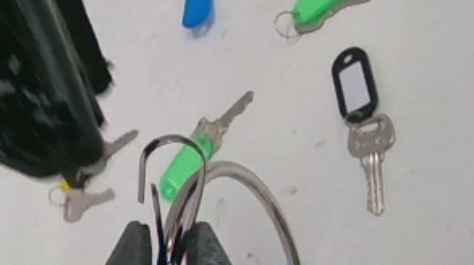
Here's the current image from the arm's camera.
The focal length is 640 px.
**in the frame, does the black-tagged key located at (x=350, y=71) sit left or right of the blue-tagged key located at (x=199, y=7)?**
right

**To bring the green-tagged key located at (x=211, y=133) to the black-tagged key located at (x=350, y=71), is the motion to the right or to the left in the image?**
right

**Judging by the image, which way, down or up, should the blue-tagged key located at (x=199, y=7) go to reach the green-tagged key located at (x=211, y=133)?**
down

**To land on the black-tagged key located at (x=350, y=71), should the blue-tagged key located at (x=199, y=7) move up or down on screen?**
down

